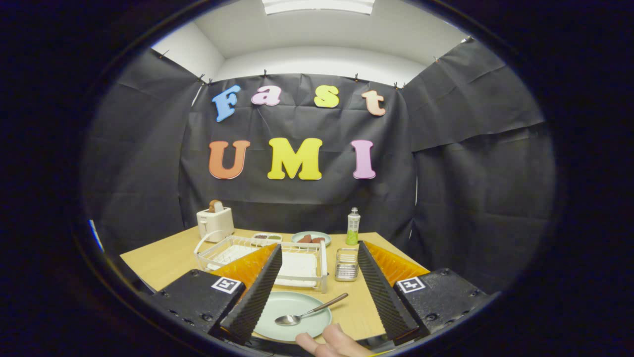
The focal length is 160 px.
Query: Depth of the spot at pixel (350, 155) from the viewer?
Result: 41.2 in
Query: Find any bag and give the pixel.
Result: bag not visible
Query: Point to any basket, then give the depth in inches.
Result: (346, 264), 16.8 in
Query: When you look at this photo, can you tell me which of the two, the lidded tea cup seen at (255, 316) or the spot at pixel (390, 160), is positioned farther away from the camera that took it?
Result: can't see any lidded tea cup
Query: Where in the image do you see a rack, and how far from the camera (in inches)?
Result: (298, 265), 19.1 in
